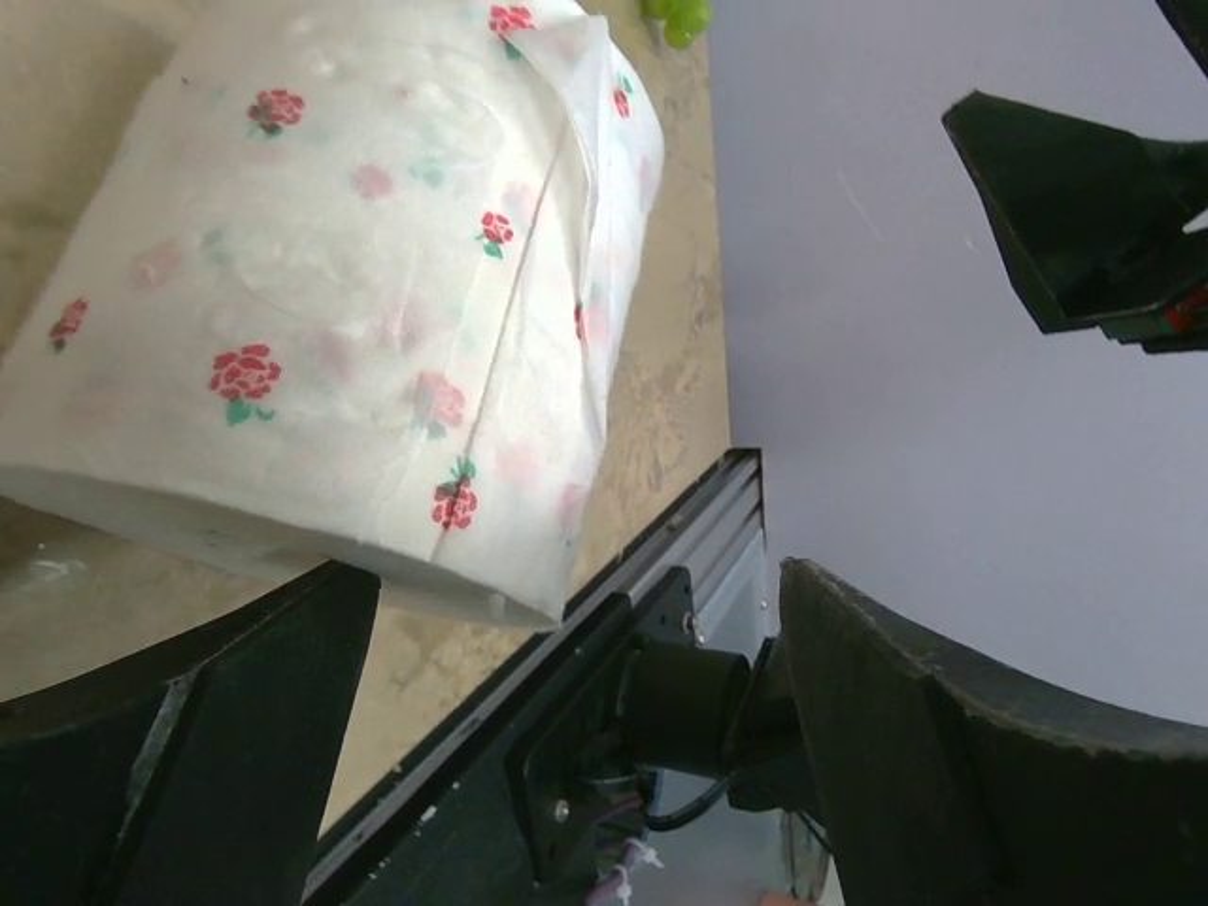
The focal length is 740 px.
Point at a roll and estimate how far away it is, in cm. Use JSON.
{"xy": [359, 302], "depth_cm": 11.1}
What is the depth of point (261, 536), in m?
0.115
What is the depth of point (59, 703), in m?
0.078
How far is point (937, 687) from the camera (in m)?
0.085
